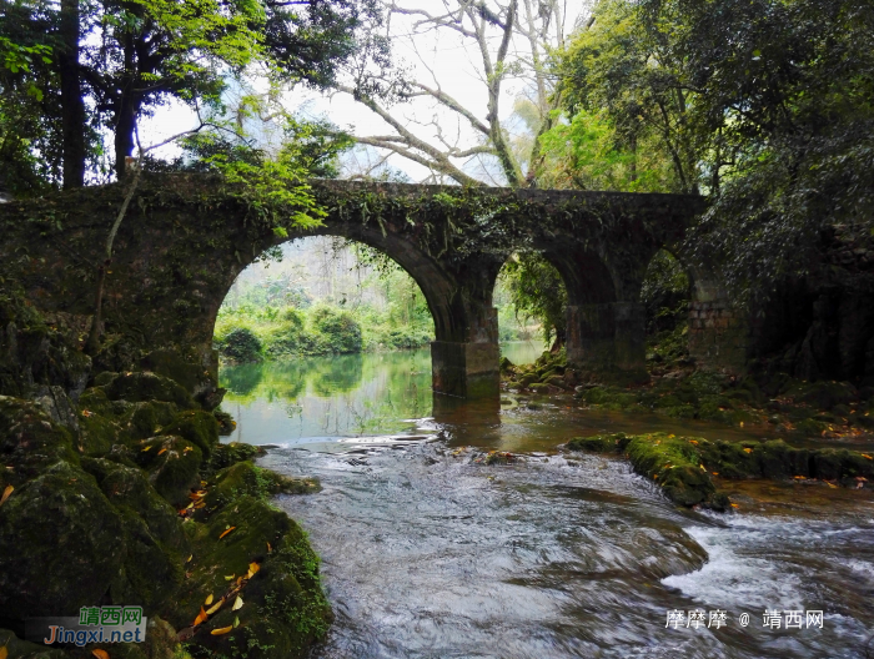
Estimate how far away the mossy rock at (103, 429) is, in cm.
353.6
